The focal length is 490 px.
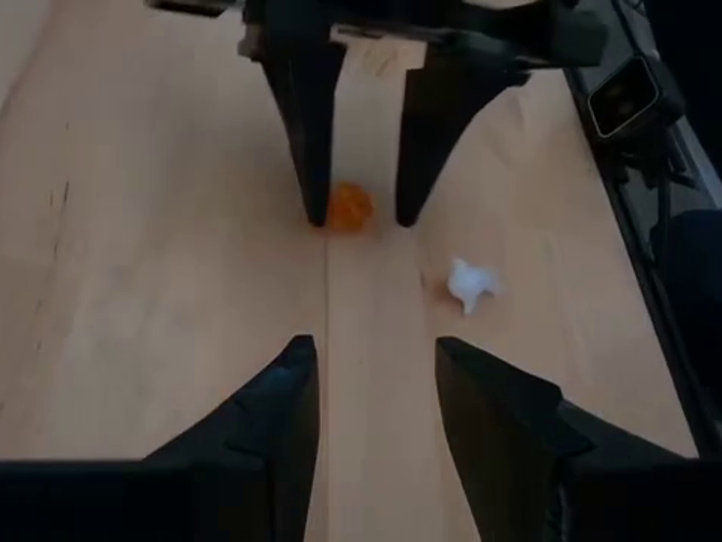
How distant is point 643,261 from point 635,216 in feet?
0.11

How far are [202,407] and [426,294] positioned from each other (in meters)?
0.11

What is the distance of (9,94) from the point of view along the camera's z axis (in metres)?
0.19

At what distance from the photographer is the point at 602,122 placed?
1.113 feet

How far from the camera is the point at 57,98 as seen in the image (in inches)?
7.92

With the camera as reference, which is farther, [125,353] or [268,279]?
[268,279]

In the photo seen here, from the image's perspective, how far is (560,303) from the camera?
261 mm

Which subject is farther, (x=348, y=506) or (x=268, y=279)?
(x=268, y=279)

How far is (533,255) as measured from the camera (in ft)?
0.89

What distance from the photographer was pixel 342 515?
0.552 ft

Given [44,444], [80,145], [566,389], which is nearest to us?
[44,444]

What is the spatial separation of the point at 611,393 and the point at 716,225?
0.95 meters

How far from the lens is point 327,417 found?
18.2 cm

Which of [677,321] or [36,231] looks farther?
[677,321]

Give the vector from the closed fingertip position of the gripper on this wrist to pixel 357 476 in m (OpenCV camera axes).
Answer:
(-0.007, 0.055, 0.067)

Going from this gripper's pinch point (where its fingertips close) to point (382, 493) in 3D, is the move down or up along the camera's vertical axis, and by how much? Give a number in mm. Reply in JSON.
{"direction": "down", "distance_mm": 61}

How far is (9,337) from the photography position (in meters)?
0.15

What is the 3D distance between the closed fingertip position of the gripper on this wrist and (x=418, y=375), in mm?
102

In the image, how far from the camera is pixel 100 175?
192mm

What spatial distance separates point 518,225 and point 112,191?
20.7 centimetres

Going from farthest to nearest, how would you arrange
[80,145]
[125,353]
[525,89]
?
[525,89] > [80,145] > [125,353]

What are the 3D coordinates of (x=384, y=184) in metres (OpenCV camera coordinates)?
(0.012, -0.044, 0.252)

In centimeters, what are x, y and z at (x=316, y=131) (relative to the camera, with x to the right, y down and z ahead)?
(-1.7, -5.4, 18.9)

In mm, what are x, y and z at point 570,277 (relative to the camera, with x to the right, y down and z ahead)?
(116, 4, 274)

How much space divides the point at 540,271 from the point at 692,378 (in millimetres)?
104

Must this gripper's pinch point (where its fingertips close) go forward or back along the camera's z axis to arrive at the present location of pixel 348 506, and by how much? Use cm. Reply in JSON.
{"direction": "forward", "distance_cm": 6.1}

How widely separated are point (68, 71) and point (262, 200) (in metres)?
0.10
